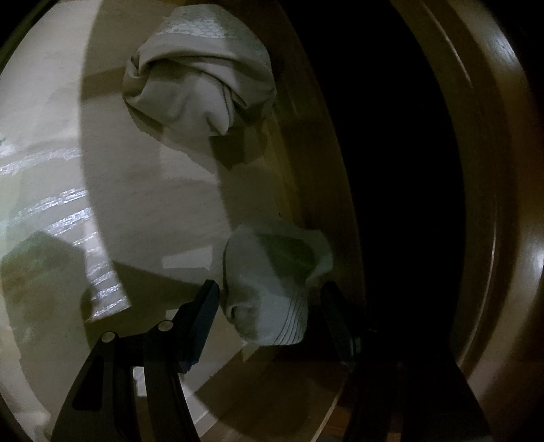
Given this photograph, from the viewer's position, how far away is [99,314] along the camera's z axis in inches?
3.41

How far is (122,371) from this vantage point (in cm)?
4.9

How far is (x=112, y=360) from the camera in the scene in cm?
4.9
